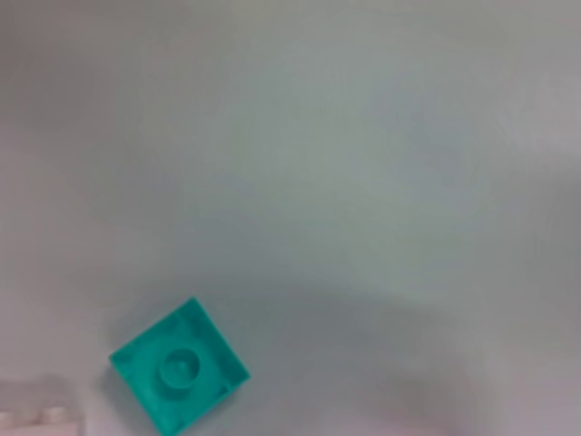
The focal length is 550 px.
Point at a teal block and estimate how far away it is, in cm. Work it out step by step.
Position in the image: (180, 368)
Edges: (138, 398), (223, 338)
Apparent span = sqrt((223 - 138)^2 + (398 - 338)^2) = 104 px
Real span ≈ 3.1 cm
Distance from the camera = focal length * real span / apparent span = 550 * 3.1 / 104 = 16.4 cm
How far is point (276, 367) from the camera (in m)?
0.188
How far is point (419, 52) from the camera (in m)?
0.226
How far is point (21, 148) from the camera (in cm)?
19.1
